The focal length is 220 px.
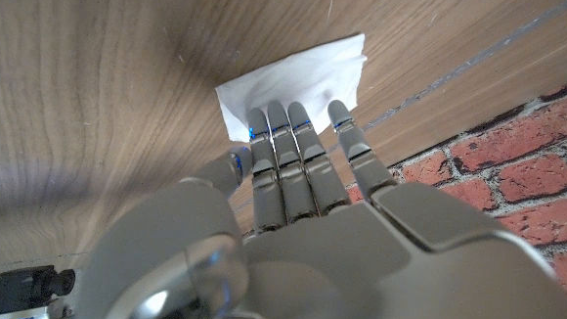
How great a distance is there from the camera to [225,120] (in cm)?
18.2

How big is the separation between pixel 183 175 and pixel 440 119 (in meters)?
0.381

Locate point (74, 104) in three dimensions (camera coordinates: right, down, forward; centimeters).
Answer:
(-13.6, -3.3, 13.9)

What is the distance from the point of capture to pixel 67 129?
0.155 meters

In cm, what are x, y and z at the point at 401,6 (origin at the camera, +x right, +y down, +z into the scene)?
(7.5, -9.0, 14.6)

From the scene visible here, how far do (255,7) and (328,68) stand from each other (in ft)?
0.208

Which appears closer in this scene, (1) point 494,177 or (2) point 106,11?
(2) point 106,11

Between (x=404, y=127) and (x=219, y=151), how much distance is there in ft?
0.875

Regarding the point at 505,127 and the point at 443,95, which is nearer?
the point at 443,95

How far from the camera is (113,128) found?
16.7cm

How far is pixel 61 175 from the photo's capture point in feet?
0.659

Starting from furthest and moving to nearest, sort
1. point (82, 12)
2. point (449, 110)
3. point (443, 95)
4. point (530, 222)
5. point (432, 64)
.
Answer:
point (530, 222)
point (449, 110)
point (443, 95)
point (432, 64)
point (82, 12)

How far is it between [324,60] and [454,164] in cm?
43.0

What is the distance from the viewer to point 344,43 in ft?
0.515

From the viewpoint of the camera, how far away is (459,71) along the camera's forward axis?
0.778 feet

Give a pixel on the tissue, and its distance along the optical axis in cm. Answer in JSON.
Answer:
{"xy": [297, 77], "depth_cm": 15.7}

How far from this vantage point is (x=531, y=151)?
381mm

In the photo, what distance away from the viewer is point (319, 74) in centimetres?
16.0
